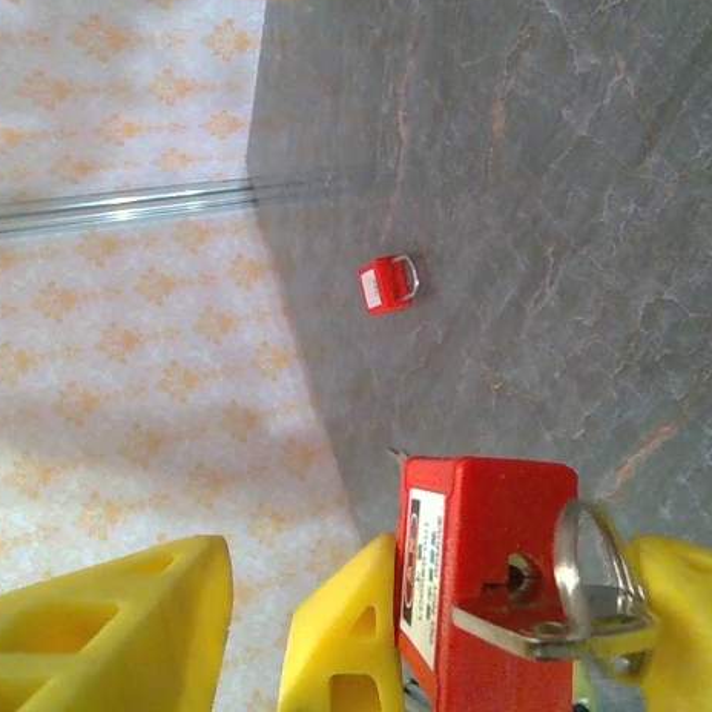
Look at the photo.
The gap between the jaw tips and the red padlock near [390, 281] is about 35.4 centimeters.
